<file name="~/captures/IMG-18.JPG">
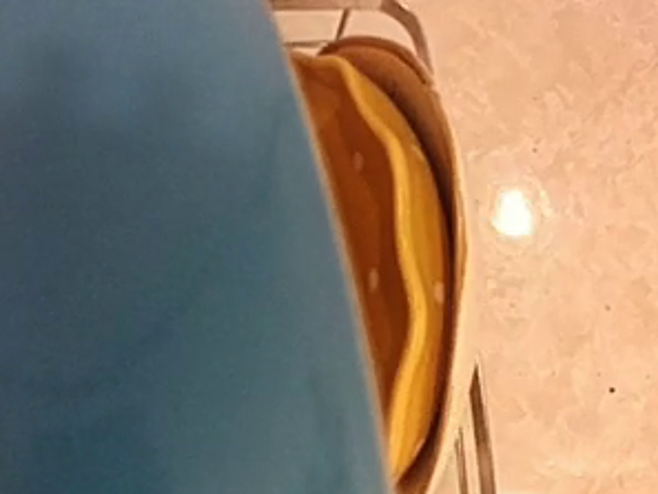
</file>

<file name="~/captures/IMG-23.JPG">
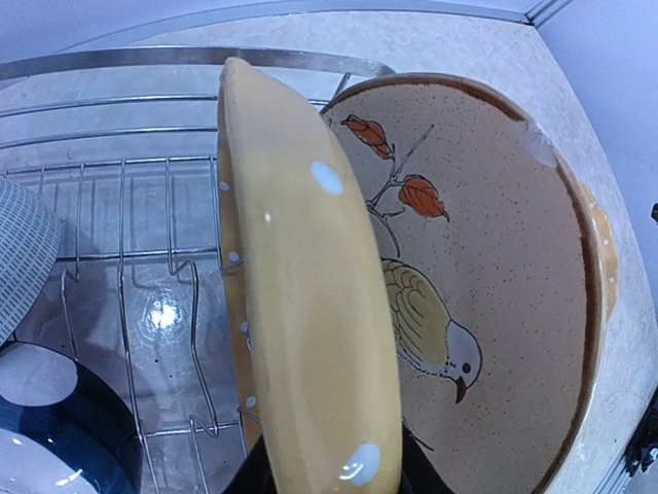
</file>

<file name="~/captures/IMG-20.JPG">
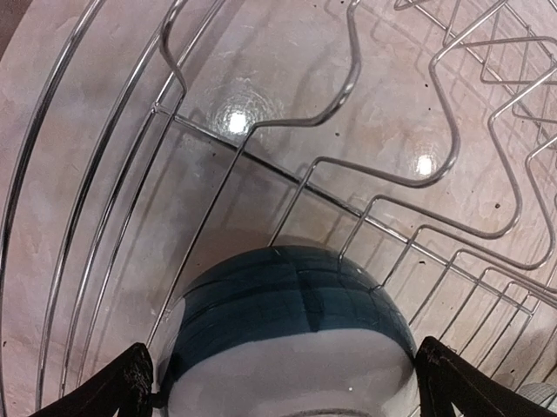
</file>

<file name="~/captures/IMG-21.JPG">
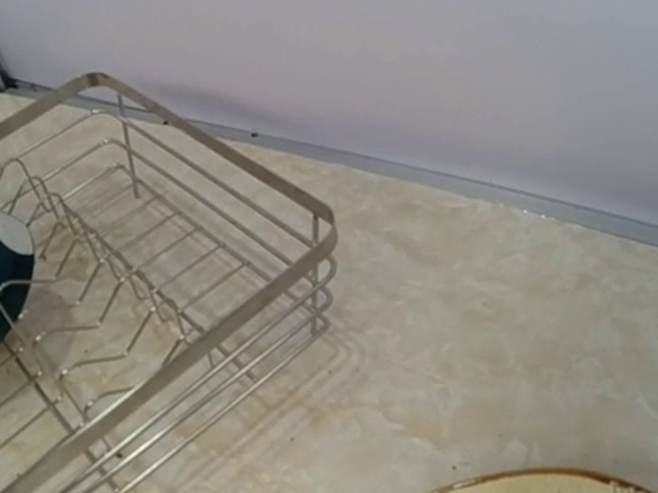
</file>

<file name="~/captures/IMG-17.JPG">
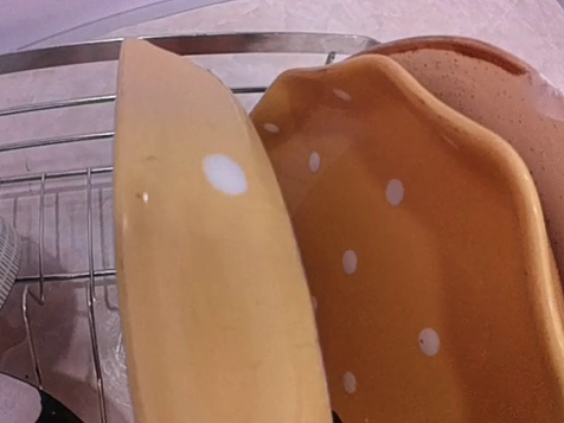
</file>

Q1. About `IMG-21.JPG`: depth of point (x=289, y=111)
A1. About 64.5 cm.

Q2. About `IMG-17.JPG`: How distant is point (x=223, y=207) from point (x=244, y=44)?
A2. About 13.2 cm apart.

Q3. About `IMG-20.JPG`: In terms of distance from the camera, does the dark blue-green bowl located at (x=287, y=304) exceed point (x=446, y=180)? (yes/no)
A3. No

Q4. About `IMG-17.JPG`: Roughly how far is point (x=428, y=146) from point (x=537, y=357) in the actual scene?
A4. That's roughly 5.4 cm.

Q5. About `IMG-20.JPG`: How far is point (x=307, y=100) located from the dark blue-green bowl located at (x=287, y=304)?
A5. I get 10.2 cm.

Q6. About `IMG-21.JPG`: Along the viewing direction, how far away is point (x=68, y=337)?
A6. Looks like 50.9 cm.

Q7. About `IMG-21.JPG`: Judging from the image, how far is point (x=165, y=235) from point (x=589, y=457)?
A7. 36.8 cm or so.

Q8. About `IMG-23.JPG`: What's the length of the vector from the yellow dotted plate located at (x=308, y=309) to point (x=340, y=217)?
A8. Somewhere around 2.0 cm.

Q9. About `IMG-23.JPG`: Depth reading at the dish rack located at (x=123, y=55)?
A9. Roughly 13.5 cm.

